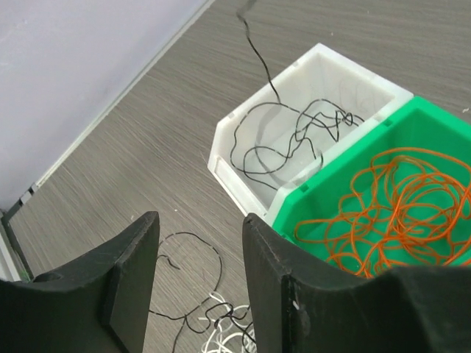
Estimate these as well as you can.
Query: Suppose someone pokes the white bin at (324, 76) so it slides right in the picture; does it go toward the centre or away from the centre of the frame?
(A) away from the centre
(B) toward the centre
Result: A
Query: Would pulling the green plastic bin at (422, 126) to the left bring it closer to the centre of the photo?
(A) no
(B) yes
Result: B
